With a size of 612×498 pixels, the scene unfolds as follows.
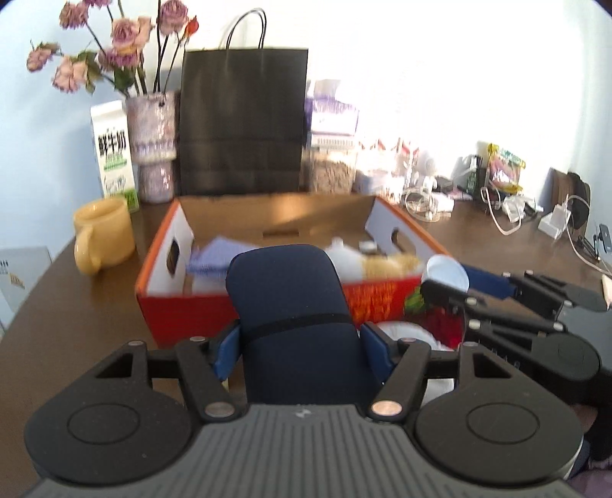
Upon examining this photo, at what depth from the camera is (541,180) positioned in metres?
0.847

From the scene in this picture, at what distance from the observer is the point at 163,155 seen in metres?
0.514

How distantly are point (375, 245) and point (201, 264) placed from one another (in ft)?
0.873

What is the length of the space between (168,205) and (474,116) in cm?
88.2

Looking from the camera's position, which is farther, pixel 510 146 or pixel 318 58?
pixel 510 146

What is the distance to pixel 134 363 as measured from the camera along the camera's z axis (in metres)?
0.075

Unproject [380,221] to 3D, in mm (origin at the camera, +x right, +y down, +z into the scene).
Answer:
(125, -56, 453)

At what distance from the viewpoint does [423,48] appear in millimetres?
564

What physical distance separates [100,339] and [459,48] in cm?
101.0

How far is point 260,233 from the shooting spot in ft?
1.501

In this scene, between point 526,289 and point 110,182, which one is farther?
point 110,182

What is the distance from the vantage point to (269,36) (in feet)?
1.675

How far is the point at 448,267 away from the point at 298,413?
0.199m

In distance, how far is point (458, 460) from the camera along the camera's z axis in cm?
3.8

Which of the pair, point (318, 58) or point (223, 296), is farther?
point (318, 58)

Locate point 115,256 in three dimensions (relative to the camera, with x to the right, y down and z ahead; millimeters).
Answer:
(-280, 1, 358)

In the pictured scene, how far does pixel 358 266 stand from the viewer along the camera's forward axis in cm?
30.4

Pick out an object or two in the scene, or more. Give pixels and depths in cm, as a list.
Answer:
- dark blue padded case (291, 307): 14.0 cm
- cardboard box (184, 310): 22.7 cm
- purple cloth (218, 255): 30.4 cm
